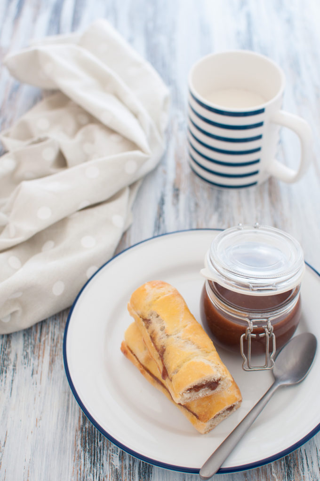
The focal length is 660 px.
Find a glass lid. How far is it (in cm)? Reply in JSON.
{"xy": [255, 260], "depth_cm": 49.5}
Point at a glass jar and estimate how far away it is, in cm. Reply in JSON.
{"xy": [252, 290], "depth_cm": 47.1}
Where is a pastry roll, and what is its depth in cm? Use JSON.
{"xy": [178, 343], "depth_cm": 48.1}
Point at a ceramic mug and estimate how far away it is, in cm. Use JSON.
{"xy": [240, 121], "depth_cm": 59.3}
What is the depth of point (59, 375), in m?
0.535
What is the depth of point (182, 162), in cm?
70.5
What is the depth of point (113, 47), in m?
0.744
